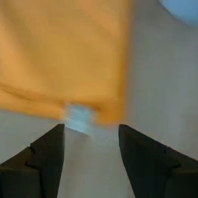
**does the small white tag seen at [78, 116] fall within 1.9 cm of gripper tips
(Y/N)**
N

